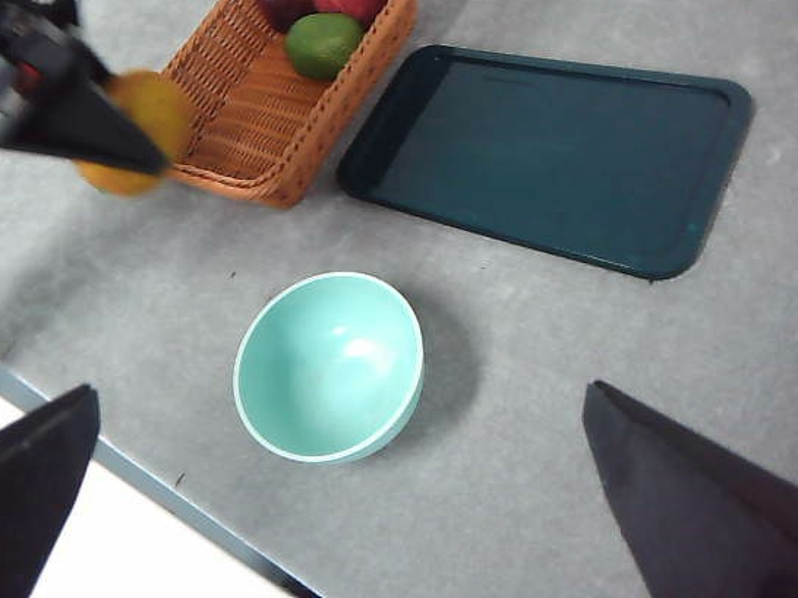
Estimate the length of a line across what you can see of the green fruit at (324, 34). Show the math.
Actual size ≈ 5.9 cm
Edges: (300, 74), (338, 13)
Size in pixels = √((338 - 300)² + (74 - 13)²) = 72 px
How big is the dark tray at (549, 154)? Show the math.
Actual size ≈ 26.8 cm
Edges: (381, 97), (725, 190)
Size in pixels = √((725 - 381)² + (190 - 97)²) = 356 px
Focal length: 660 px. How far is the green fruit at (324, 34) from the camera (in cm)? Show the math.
Distance from the camera = focal length × actual size / size in pixels = 660 × 5.9 / 72 = 54.1 cm
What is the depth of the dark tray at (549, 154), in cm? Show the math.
Distance from the camera = focal length × actual size / size in pixels = 660 × 26.8 / 356 = 49.7 cm
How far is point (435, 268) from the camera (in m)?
0.46
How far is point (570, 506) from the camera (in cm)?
35.6
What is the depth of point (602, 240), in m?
0.43
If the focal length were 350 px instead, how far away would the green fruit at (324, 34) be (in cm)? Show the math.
Distance from the camera = focal length × actual size / size in pixels = 350 × 5.9 / 72 = 28.7 cm
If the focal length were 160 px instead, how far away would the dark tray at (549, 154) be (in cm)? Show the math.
Distance from the camera = focal length × actual size / size in pixels = 160 × 26.8 / 356 = 12.0 cm
